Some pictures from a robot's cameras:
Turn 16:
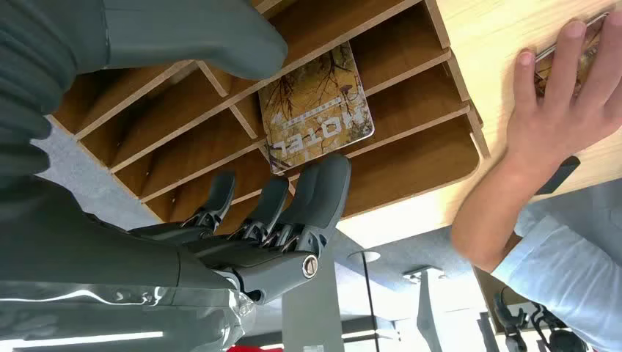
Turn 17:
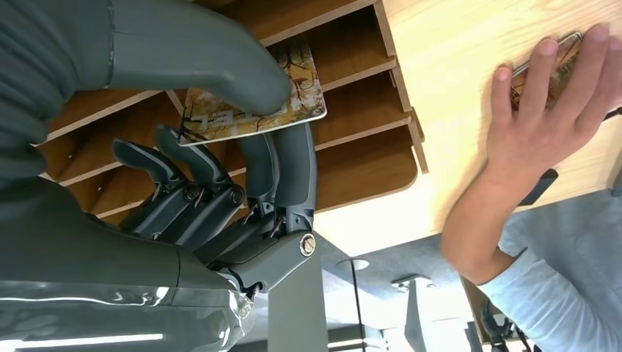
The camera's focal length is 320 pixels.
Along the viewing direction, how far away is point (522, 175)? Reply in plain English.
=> About 32.9 cm from the camera.
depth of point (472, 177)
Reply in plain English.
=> Point (472, 177) sits about 39.6 cm away.
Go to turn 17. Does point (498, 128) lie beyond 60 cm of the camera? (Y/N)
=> N.
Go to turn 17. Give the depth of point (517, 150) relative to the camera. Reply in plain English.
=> About 31.1 cm.
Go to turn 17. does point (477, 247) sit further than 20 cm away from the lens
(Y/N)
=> Y.
